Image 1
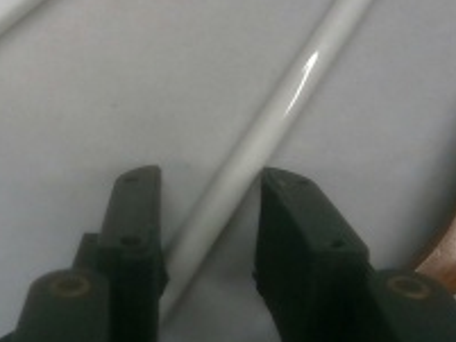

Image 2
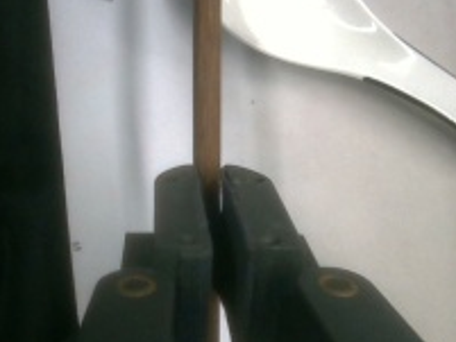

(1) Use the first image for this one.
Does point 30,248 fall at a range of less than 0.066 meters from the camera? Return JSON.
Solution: {"value": false}
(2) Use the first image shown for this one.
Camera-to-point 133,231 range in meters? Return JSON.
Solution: {"value_m": 0.071}
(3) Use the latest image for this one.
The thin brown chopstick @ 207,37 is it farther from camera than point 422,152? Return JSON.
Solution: {"value": false}
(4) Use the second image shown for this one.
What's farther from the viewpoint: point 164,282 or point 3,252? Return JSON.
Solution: {"value": "point 3,252"}
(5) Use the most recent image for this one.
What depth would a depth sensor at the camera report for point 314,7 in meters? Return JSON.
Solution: {"value_m": 0.159}
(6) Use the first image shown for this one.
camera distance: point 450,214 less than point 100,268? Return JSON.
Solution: {"value": false}
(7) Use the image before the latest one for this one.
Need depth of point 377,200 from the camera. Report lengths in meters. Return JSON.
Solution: {"value_m": 0.115}
